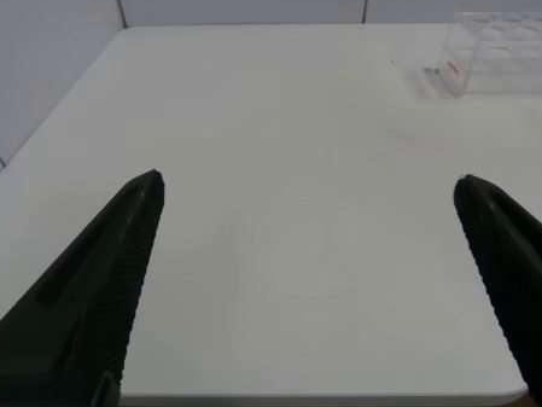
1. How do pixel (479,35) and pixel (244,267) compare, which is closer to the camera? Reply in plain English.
Looks like pixel (244,267).
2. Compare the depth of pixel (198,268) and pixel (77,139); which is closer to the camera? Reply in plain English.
The closer one is pixel (198,268).
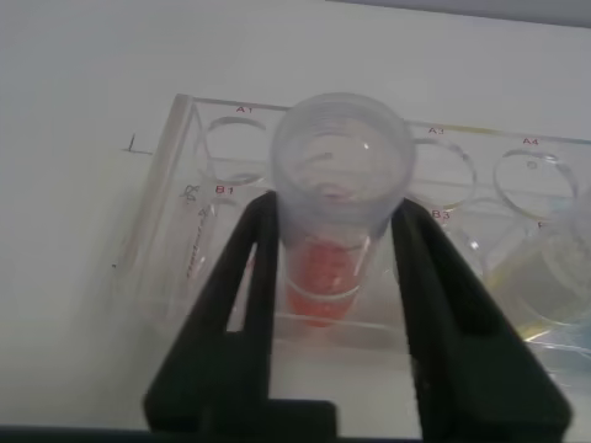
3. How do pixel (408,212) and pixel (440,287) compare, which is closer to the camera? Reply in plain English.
Looks like pixel (440,287).
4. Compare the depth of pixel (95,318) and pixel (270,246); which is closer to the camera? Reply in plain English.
The closer one is pixel (270,246).
